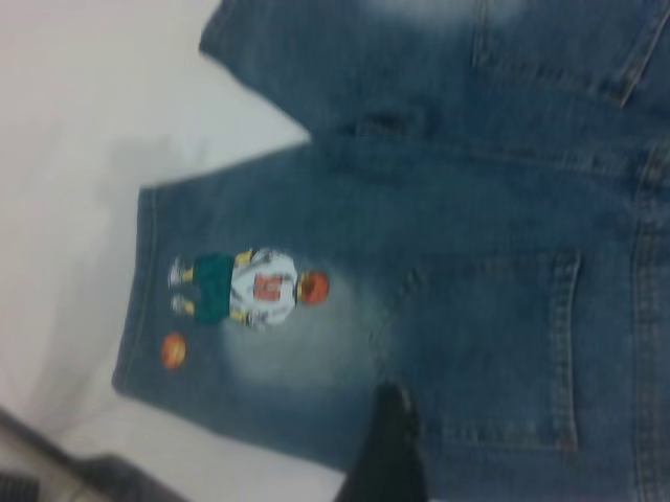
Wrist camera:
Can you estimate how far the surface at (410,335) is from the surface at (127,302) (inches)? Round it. 11 in
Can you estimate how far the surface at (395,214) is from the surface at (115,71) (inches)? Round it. 13 in
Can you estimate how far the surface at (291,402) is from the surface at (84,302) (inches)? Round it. 9 in
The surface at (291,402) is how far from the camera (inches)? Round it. 19 in
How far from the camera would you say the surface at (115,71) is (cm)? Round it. 62 cm
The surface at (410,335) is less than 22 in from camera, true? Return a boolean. true
